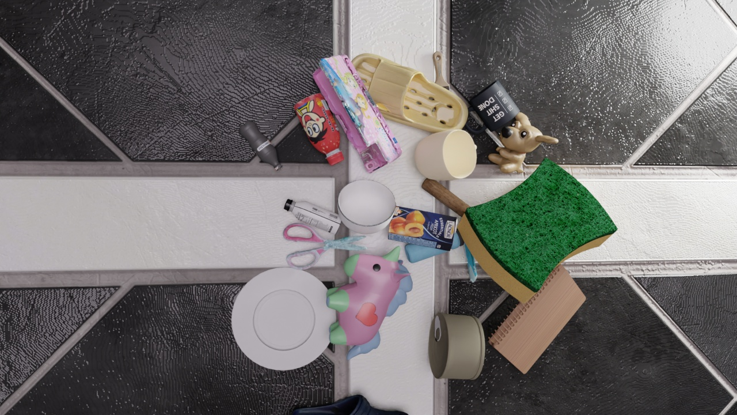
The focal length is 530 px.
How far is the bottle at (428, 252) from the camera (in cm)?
108.2
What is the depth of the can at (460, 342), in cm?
104.9
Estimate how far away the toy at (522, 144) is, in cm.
107.6
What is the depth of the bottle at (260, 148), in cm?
103.4
